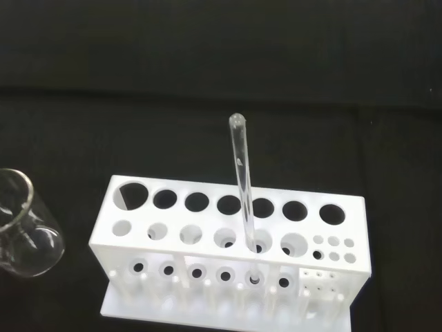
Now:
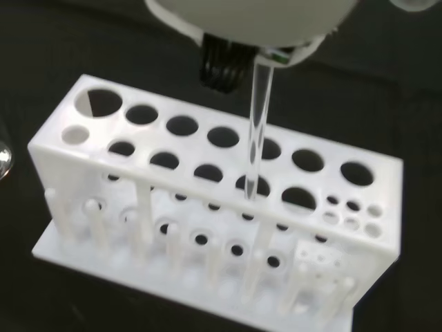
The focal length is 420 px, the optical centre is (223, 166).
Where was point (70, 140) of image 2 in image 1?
[118, 233]
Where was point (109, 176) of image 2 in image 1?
hidden
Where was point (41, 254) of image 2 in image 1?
[107, 313]
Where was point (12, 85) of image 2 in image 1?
[44, 174]
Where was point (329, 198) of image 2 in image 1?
[314, 239]
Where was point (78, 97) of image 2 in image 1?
[114, 195]
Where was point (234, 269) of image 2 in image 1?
[255, 295]
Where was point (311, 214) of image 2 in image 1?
[304, 254]
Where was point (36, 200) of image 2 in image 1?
[92, 270]
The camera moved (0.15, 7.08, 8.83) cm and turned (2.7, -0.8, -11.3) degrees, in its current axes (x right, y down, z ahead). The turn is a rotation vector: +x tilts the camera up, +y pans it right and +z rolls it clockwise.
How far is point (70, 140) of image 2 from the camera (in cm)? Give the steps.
Match in image 1: (118, 233)
Lens distortion: small
With the camera's turn undone = (118, 233) rotated by (-2.7, 0.8, 11.3) degrees = (110, 232)
Shift in y = 232 - 140 = 92 px
Pixels from centre = 232 - 166 = 66 px
Depth = (focal length * move down - pixels from centre * move ahead) / shift = (420 * 7.08 - 66 * 8.83) / 92 = (2973.6 - 582.78) / 92 = 2390.82 / 92 = 26.0 cm
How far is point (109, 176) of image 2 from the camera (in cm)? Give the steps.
Match in image 1: hidden, so can't triangulate
Estimated depth: about 35.7 cm
